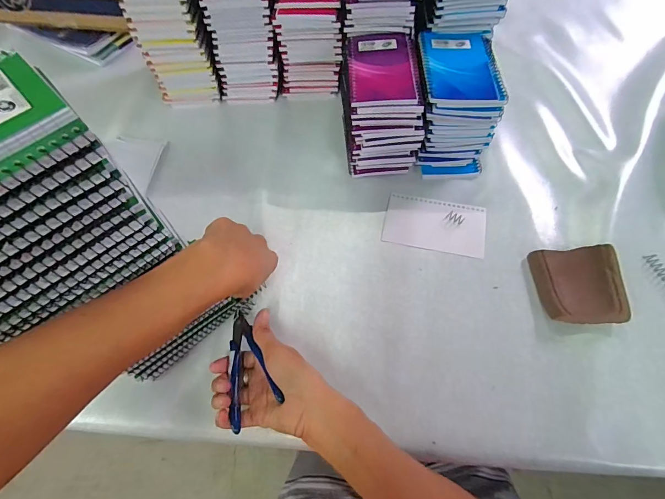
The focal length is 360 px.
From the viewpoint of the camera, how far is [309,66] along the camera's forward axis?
1.846ft

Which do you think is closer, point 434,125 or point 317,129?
point 434,125

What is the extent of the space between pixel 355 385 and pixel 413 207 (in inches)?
9.58

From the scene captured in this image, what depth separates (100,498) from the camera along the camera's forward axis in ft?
3.481

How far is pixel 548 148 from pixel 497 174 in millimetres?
89

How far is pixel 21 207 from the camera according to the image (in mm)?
188

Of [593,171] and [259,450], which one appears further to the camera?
[259,450]

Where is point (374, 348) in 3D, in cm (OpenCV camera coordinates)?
(4.7, 11.2, 40.1)

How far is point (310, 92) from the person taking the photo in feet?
1.977

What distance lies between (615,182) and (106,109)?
78.5cm

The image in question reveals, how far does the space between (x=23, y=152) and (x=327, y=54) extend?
460mm

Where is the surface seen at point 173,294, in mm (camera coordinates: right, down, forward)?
(-110, 31, 247)

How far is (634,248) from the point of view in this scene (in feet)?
1.457

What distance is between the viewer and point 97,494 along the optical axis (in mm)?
1065

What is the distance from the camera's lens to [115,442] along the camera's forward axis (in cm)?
111.8

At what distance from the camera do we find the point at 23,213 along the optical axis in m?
0.190

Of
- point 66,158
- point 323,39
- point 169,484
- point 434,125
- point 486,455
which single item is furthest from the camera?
point 169,484

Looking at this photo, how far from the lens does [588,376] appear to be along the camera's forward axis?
38.0cm

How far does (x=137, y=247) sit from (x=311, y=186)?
0.962 feet

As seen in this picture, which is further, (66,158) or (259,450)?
(259,450)

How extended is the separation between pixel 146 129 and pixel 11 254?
44.0 centimetres

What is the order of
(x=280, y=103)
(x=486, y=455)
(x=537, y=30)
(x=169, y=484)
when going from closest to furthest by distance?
1. (x=486, y=455)
2. (x=280, y=103)
3. (x=537, y=30)
4. (x=169, y=484)

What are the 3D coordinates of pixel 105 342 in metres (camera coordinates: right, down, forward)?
(-0.136, 0.056, 0.214)
